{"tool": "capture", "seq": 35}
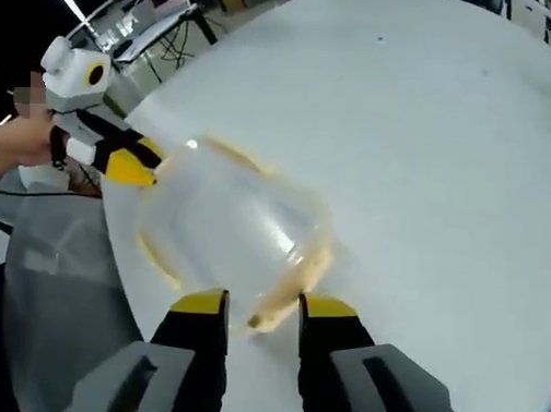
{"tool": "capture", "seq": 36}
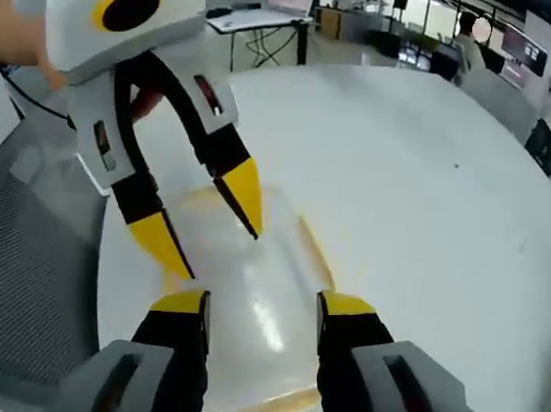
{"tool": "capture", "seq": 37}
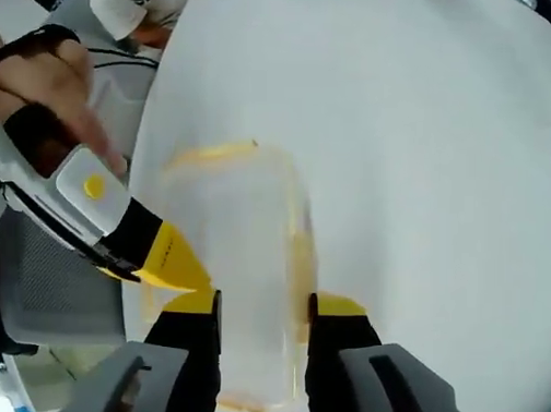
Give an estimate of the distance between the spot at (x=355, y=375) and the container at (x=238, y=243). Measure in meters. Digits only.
0.168
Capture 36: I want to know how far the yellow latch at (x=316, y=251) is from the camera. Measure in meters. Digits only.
0.244
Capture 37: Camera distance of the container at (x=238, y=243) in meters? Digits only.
0.208
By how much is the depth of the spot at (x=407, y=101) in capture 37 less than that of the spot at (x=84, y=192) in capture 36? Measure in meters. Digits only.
0.071
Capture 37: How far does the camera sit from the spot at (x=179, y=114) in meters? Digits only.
0.260
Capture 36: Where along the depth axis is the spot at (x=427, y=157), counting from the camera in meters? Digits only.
0.354
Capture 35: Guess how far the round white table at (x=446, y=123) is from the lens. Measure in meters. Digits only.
0.207
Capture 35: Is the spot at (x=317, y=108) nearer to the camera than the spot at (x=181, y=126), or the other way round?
spot at (x=317, y=108)
